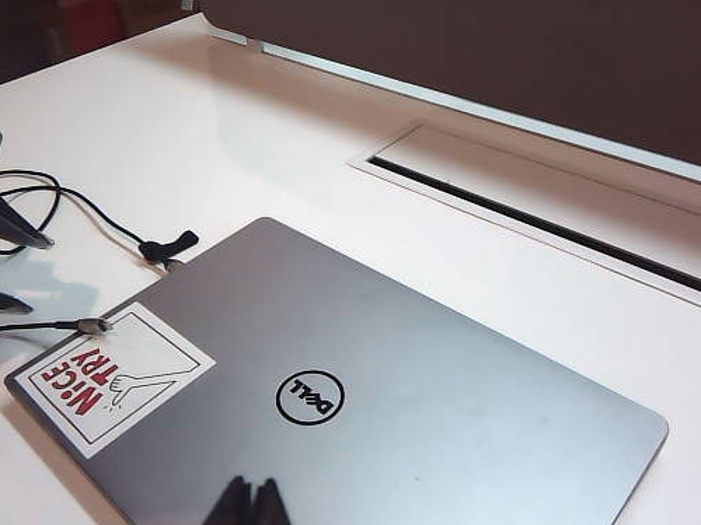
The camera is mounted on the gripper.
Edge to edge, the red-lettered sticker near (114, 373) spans 9cm.
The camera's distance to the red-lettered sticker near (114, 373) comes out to 40cm.
